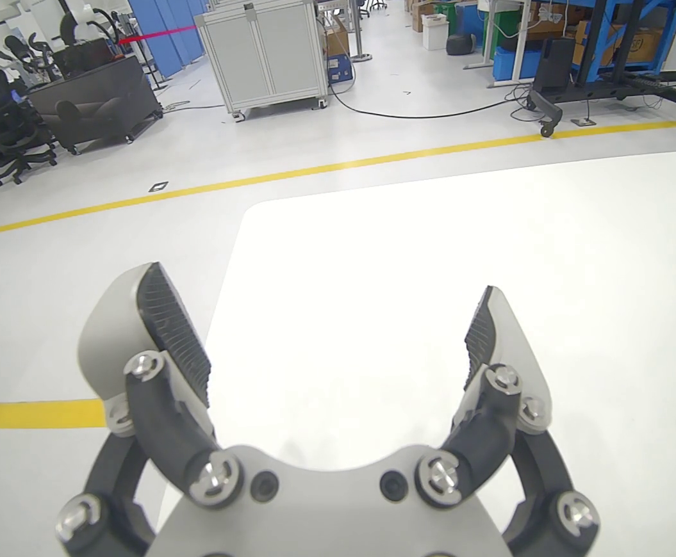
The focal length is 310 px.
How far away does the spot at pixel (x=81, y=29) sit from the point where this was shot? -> 104.2 in from the camera.
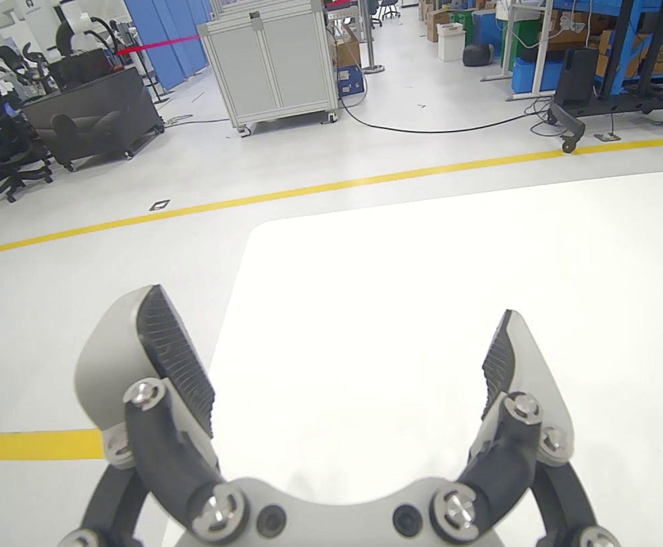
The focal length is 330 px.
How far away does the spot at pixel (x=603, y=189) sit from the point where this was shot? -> 15.5 in from the camera.
